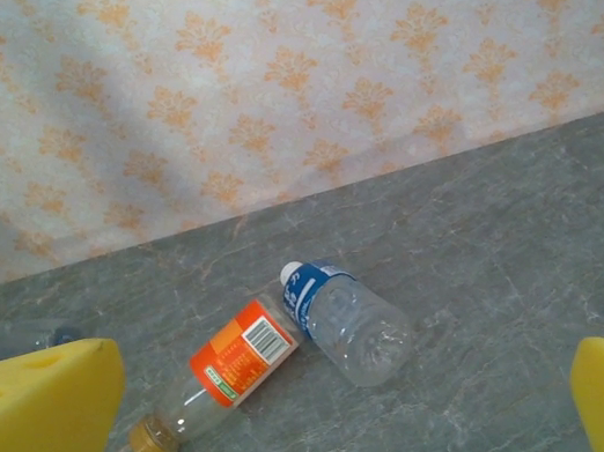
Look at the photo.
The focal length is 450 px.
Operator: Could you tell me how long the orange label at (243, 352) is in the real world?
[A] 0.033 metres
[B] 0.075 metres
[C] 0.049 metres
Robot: B
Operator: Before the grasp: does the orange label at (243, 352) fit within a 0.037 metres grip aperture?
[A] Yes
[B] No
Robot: B
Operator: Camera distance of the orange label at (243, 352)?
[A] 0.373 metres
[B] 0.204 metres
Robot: A
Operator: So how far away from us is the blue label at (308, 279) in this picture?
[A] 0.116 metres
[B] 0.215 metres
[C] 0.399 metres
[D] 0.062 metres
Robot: C
